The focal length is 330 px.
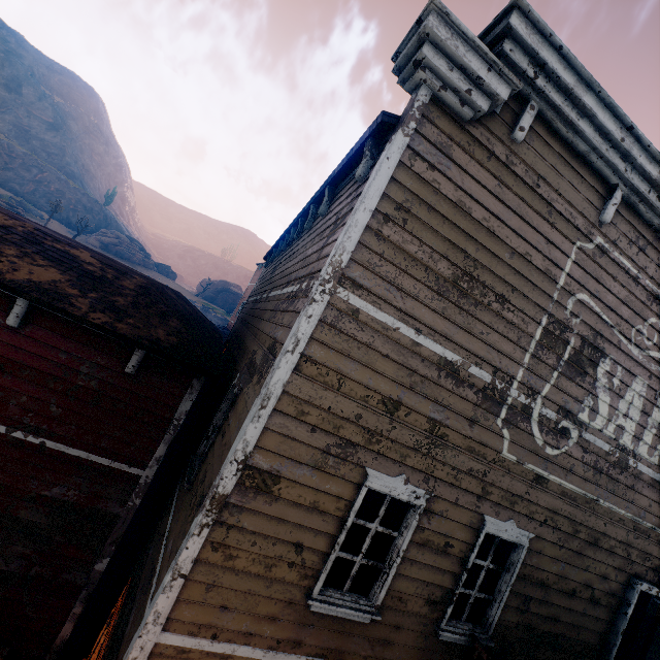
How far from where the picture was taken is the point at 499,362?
14.6 ft

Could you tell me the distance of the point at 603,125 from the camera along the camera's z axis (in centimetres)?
435

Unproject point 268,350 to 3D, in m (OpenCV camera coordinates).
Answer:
(-0.85, 0.28, 4.57)

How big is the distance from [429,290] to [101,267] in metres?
6.65

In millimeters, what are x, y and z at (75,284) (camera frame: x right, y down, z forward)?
(-4517, -815, 5863)

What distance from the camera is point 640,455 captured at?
18.1 ft

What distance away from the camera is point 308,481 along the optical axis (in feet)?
12.2

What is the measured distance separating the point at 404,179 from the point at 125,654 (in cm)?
592

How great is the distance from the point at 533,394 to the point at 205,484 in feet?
14.9

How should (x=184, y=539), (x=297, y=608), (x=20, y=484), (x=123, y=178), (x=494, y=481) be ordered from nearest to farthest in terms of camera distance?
(x=184, y=539) < (x=297, y=608) < (x=494, y=481) < (x=20, y=484) < (x=123, y=178)

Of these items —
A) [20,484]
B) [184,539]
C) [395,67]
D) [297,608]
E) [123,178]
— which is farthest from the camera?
[123,178]

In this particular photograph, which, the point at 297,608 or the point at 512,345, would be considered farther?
the point at 512,345

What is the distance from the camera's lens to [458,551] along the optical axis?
4.45 meters

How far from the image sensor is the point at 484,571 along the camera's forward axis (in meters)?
4.69

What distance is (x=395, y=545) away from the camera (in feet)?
13.7

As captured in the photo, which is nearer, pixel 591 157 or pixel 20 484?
pixel 591 157

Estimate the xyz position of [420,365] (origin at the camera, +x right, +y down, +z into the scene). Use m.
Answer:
(1.11, 0.44, 4.07)

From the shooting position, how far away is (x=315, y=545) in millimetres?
3803

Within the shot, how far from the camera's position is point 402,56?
391 cm

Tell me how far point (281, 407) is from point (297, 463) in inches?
26.8

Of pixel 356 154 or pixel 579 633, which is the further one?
pixel 579 633

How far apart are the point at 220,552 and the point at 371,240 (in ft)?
12.3

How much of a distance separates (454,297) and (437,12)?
3.04m
